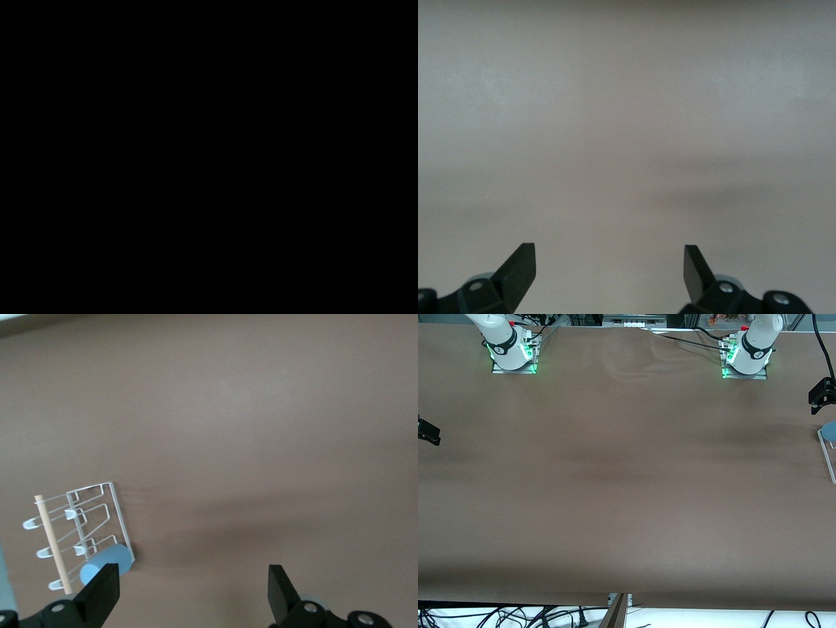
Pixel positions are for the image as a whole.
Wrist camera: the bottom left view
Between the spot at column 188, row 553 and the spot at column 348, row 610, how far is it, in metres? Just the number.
0.428
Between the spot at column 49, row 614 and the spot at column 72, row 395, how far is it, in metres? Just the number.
0.669
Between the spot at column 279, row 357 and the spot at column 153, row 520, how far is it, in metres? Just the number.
0.501
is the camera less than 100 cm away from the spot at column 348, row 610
Yes
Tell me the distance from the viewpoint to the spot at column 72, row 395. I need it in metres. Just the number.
0.646
